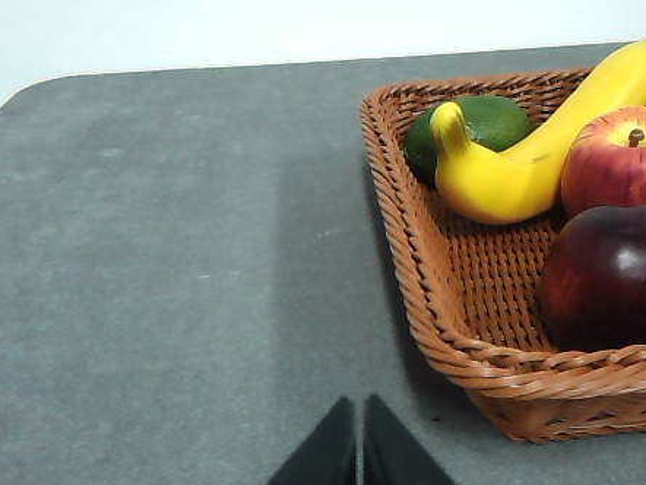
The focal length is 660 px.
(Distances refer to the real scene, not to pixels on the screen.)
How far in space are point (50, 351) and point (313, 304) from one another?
0.13m

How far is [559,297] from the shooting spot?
0.889ft

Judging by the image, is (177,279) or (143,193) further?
(143,193)

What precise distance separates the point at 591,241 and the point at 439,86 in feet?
0.68

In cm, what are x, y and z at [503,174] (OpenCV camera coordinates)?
(9.3, -3.5, 34.0)

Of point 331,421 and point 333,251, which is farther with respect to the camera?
point 333,251

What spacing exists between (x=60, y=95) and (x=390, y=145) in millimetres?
437

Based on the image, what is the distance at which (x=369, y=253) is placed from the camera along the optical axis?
1.263ft

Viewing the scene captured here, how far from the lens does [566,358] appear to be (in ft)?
0.68

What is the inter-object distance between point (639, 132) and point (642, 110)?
2.1cm

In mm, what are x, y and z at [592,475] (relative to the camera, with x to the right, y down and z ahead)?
(102, 88, 244)

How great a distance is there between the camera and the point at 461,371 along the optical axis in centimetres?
21.1

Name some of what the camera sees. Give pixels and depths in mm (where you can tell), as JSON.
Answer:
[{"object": "yellow banana", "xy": [541, 140], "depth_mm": 373}, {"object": "red apple", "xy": [636, 161], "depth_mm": 306}, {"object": "brown wicker basket", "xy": [585, 386], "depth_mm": 204}, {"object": "dark purple plum", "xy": [617, 273], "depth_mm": 252}, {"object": "green fruit", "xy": [472, 124]}]

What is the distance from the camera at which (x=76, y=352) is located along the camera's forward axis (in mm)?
327

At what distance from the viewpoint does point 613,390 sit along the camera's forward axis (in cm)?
20.5

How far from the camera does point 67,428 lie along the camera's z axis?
0.937 feet

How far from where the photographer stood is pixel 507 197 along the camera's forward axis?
1.132 ft

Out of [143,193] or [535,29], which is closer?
[143,193]
